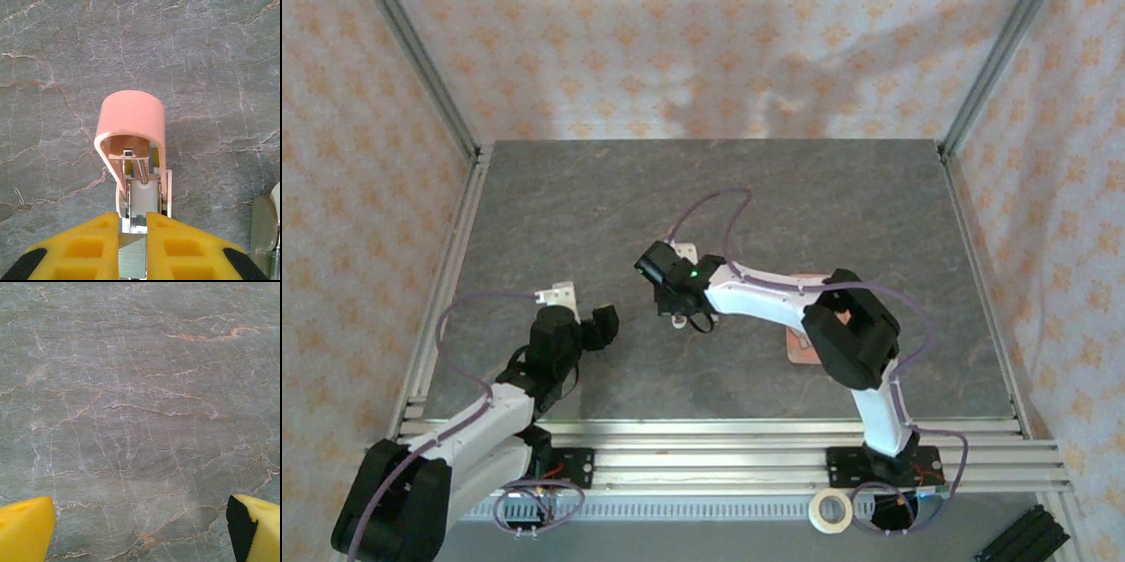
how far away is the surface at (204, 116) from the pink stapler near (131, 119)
79mm
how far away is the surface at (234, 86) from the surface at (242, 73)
9mm
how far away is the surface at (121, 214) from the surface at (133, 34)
103mm
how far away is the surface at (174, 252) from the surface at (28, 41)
150mm
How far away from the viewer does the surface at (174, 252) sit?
73mm
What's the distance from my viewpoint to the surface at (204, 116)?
131mm
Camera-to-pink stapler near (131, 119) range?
63mm
